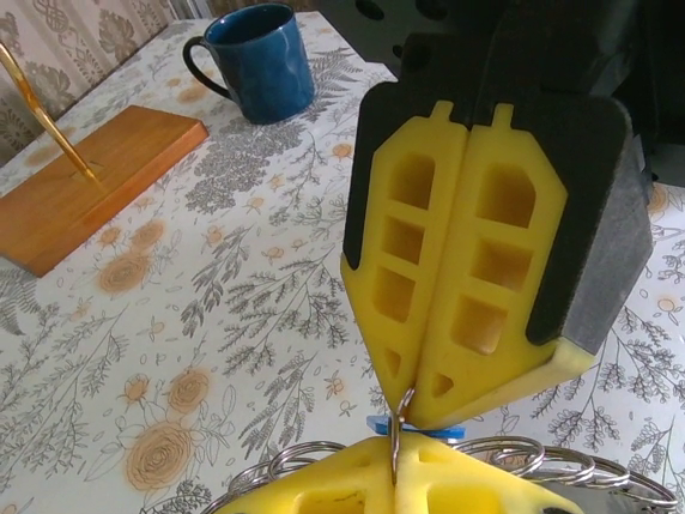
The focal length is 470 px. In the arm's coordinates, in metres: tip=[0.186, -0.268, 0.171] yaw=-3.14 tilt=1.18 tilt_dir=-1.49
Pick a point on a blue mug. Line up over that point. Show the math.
Blue mug: pixel (254, 42)
Spot straight below the gripper: below the image
Gap right in the image ≈ -0.129 m
Gap up in the image ≈ 0.398 m
Image right, in the arm's axes = (cos(yaw), sin(yaw)) = (cos(-3.14), sin(-3.14)) = (-1.000, -0.002)
Image up, in the arm's axes = (-sin(yaw), cos(yaw)) = (0.002, -1.000)
Move = gap right × image right + gap up × image up = -0.129 × (-1.000, -0.002) + 0.398 × (0.002, -1.000) = (0.130, -0.398) m
New position = tip + move = (0.186, -0.268) + (0.130, -0.398) = (0.316, -0.666) m
Length of the move = √(0.130² + (-0.398)²) = 0.419 m
Lined up before the move (within 0.02 m)? 0.419 ≥ 0.02, so no
